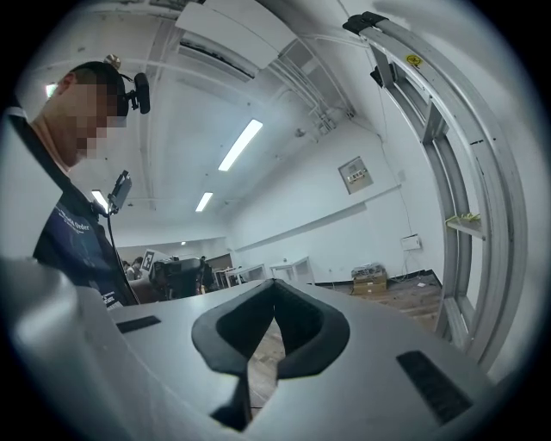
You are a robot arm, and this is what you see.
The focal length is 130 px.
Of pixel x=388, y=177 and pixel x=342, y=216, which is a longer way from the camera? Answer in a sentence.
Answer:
Comparing how far pixel x=388, y=177 and pixel x=342, y=216 are from the camera, the farther is pixel x=342, y=216.
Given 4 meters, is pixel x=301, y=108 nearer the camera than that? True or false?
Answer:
true
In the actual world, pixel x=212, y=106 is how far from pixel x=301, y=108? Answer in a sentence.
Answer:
The segment joining pixel x=212, y=106 and pixel x=301, y=108 has a length of 1.51 meters.
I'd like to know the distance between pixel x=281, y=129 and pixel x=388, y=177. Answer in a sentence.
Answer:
Taking depth into account, pixel x=281, y=129 and pixel x=388, y=177 are 2.16 meters apart.
